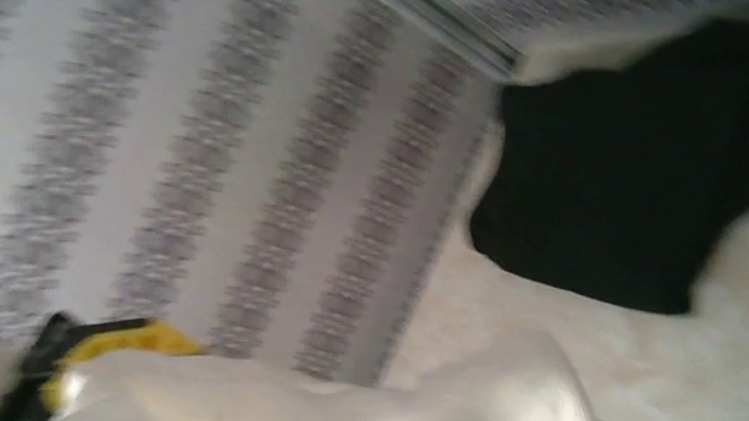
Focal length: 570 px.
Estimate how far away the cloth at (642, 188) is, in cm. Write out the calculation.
Real span ≈ 23.7 cm
Opposite edges: (613, 303), (680, 40)
Span in the image = √((680 − 613)² + (303 − 40)²) = 271 px
Distance = focal length × real span / span in the image = 570 × 23.7 / 271 = 49.8 cm
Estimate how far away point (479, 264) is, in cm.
72.1
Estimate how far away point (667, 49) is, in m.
0.50
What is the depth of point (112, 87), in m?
0.63
